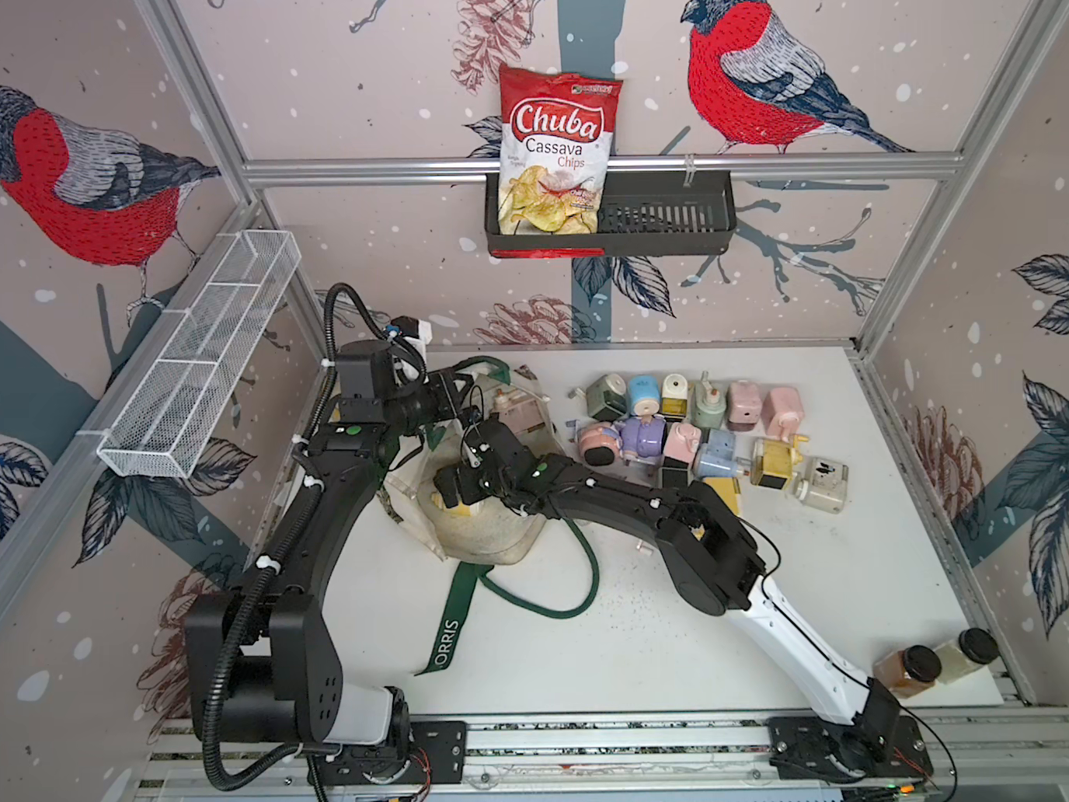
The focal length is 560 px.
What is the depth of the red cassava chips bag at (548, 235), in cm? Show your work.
Edge pixels: (499, 235), (597, 235)
True size ≈ 15.8 cm
Apparent size = 597 − 499 = 98 px
Distance from the camera = focal length × true size / apparent size = 560 × 15.8 / 98 = 90.3 cm
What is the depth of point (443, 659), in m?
0.818
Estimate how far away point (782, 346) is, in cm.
126.3
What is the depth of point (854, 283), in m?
1.169
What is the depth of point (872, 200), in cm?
102.4
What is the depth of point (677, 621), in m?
0.862
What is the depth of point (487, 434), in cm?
78.4
